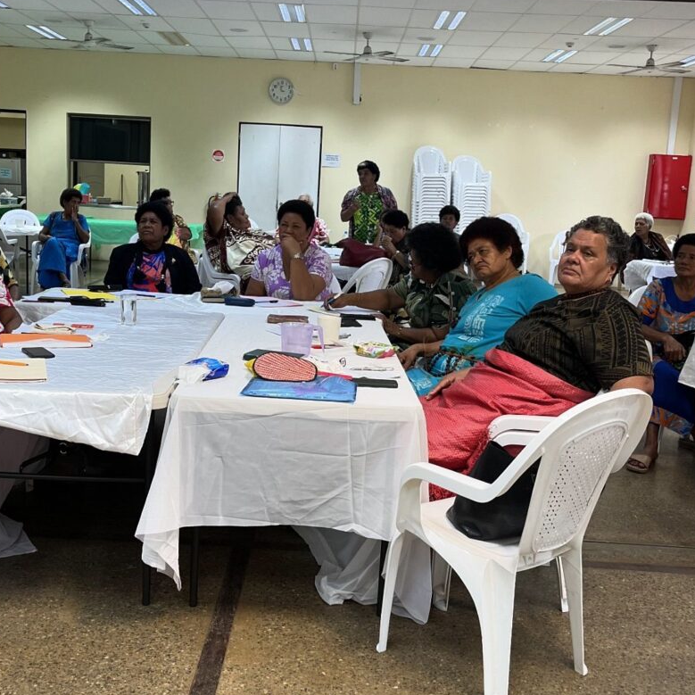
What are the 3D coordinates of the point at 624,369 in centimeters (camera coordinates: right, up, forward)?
(77, -6, 227)

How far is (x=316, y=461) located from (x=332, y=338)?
0.85 m

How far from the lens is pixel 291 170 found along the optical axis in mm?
12284

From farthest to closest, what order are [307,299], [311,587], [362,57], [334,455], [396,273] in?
[362,57], [396,273], [307,299], [311,587], [334,455]

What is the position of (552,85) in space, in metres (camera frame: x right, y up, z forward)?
(3.11, 3.98, 12.25)

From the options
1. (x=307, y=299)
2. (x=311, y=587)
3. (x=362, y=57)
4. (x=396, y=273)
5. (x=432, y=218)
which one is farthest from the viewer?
(x=432, y=218)

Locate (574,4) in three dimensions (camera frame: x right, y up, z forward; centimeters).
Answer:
(219, 333, 783)

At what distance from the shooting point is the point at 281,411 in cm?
209

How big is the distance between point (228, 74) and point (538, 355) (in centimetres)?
1074

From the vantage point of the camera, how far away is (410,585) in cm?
233

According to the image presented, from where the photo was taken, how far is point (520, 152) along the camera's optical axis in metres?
12.4

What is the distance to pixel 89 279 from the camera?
33.3 feet

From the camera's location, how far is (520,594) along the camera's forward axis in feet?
8.58

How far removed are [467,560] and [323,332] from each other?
1.16m

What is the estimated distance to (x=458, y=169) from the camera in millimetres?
12256

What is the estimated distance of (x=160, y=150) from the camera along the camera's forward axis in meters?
12.2

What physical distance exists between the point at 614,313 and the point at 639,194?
11.1m

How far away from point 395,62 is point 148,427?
34.6ft

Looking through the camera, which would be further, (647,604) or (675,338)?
(675,338)

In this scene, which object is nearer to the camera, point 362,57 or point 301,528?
point 301,528

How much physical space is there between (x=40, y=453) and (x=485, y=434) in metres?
1.78

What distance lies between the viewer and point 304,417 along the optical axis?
2096 millimetres

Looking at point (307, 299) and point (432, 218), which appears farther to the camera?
point (432, 218)
